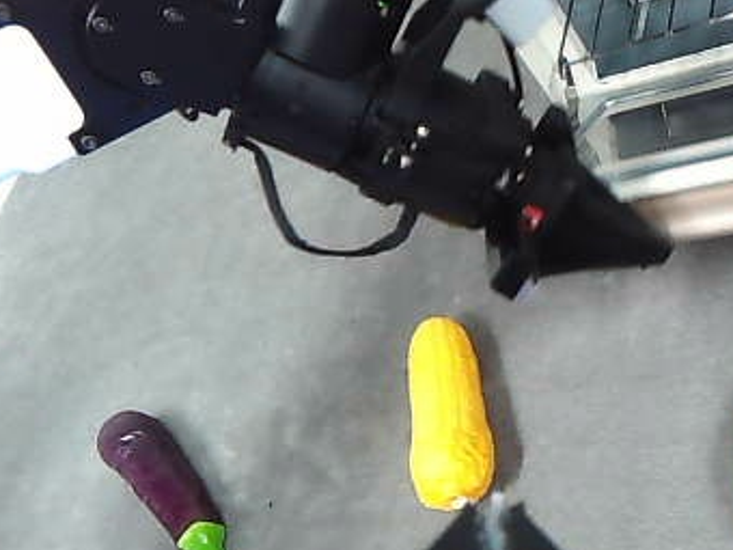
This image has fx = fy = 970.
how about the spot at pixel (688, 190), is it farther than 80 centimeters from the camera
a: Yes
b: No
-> b
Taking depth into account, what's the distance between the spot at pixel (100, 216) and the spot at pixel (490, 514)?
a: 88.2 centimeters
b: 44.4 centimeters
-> a
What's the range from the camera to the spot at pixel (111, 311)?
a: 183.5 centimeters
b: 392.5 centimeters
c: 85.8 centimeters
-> c
